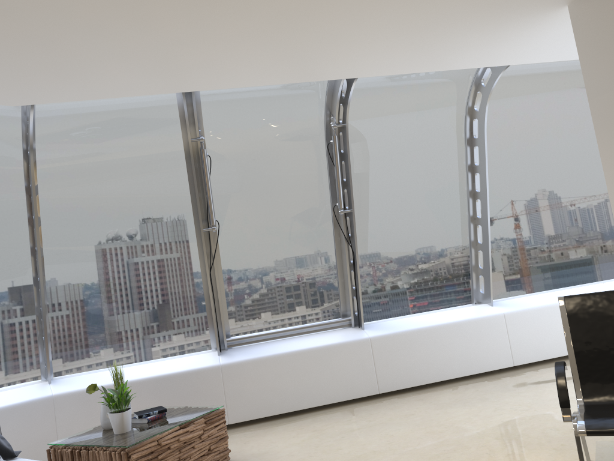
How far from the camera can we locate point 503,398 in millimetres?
4721

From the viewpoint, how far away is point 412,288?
611 cm

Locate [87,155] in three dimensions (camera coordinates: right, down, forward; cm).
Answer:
(-212, -72, 512)

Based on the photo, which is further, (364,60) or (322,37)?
(364,60)

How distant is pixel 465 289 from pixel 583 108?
2518 mm

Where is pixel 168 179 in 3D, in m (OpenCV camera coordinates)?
(-1.39, -0.51, 5.34)

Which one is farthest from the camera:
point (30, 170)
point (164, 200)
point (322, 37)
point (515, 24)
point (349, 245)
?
point (349, 245)

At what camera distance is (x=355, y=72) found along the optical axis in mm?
4327

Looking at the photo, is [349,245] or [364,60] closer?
[364,60]

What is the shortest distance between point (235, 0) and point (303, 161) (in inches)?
106

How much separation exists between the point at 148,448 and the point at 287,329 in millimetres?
2326

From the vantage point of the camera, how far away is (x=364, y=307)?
19.7 ft

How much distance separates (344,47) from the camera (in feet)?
12.5

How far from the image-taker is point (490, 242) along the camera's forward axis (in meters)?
6.23

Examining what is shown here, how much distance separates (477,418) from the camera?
426 centimetres

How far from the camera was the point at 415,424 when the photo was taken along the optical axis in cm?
438

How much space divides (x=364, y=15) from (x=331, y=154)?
228 centimetres

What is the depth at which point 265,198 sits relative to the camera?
5.58m

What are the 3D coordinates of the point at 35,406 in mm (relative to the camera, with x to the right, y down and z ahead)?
(-2444, 1585, 4789)

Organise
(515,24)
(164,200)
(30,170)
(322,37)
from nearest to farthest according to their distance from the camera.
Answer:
1. (322,37)
2. (515,24)
3. (30,170)
4. (164,200)

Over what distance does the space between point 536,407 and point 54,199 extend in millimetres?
4710

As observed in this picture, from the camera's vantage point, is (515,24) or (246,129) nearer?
(515,24)

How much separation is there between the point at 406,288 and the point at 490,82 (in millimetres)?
2385
